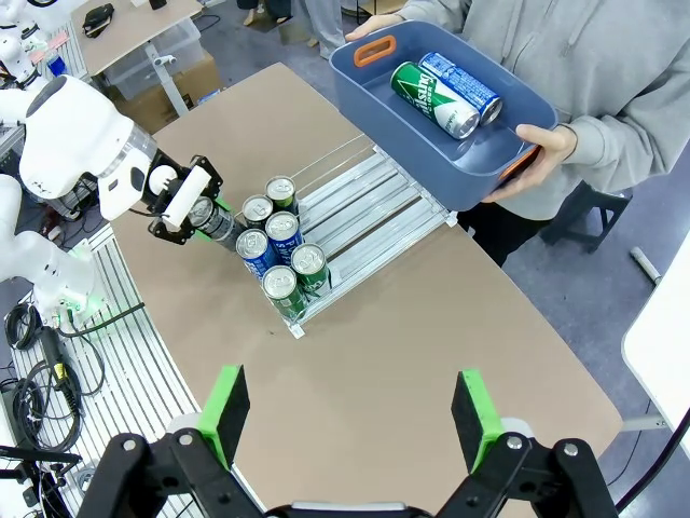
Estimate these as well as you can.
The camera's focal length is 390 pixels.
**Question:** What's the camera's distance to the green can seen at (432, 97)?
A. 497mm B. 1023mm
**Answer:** A

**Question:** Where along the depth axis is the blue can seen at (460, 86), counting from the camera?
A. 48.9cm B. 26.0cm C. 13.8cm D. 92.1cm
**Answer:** A

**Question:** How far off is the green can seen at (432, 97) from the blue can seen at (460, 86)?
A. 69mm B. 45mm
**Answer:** B

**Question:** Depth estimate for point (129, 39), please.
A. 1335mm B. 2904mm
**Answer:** A

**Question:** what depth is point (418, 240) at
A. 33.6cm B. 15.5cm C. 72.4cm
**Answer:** C

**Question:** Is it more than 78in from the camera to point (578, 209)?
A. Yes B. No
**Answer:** B

